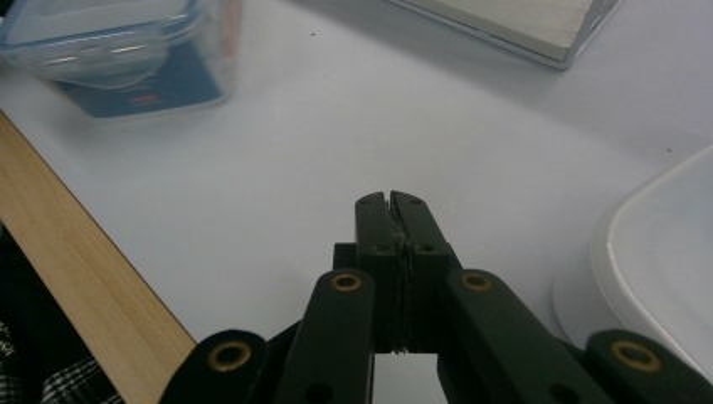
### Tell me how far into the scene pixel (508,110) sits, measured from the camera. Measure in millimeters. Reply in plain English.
I'd estimate 225 millimeters.

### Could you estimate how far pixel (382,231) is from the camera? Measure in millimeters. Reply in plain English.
The depth is 88 millimeters.

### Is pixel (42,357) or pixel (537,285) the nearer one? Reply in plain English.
Should be pixel (537,285).

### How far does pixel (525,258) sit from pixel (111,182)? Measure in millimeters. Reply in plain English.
About 252 millimeters apart.

